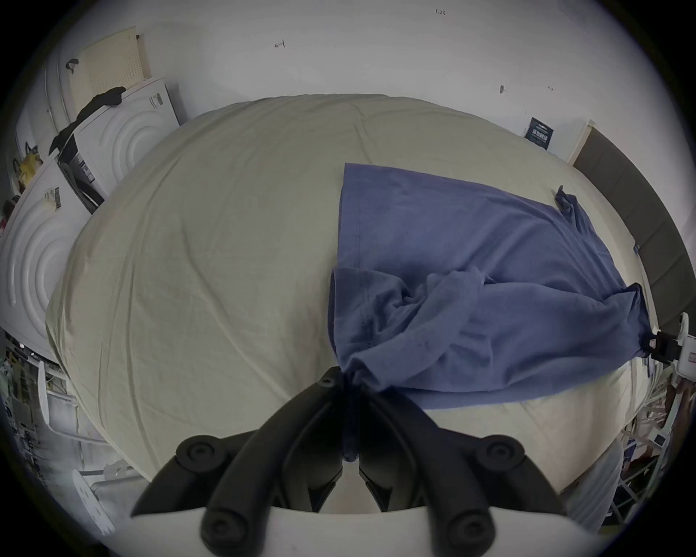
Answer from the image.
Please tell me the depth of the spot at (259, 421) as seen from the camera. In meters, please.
About 0.128 m from the camera.
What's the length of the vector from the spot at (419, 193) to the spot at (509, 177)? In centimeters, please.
roughly 27.7 cm
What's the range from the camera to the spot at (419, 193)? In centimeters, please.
Close to 23.4 cm.
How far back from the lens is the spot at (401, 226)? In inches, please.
About 8.2 in from the camera.
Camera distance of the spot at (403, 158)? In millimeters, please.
299 mm, roughly.
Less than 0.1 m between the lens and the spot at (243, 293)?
No.
